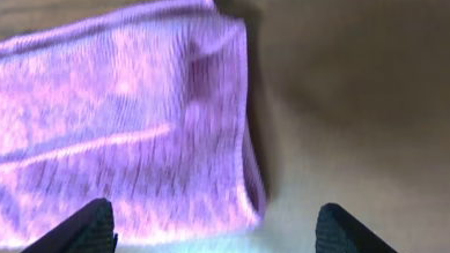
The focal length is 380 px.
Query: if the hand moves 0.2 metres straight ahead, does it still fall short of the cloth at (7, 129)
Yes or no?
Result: no
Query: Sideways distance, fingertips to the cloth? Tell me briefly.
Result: Roughly 0.116 metres left for the cloth.
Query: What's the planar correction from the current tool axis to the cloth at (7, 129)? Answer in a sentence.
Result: Move 0.116 metres left and 0.034 metres down.
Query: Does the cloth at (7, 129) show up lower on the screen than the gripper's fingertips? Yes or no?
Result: No.
